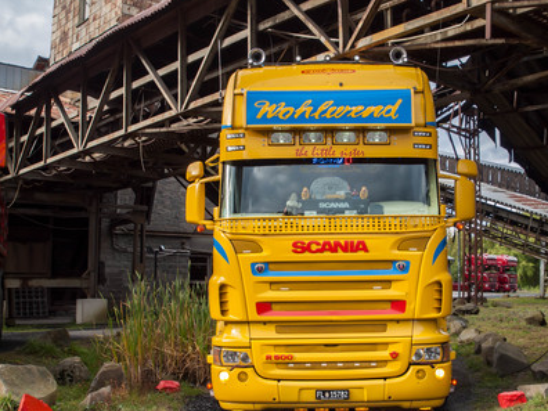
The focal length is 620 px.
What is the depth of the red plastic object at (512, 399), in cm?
641.4
